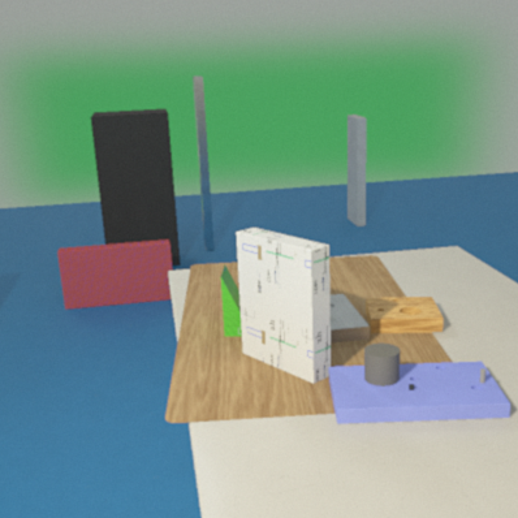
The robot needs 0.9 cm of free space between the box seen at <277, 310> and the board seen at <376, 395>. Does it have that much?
No.
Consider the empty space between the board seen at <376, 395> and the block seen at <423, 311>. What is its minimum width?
15.0 cm.
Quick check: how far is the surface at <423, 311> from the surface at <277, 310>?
27.2 cm.
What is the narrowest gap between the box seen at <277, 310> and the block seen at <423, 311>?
15.0 cm.
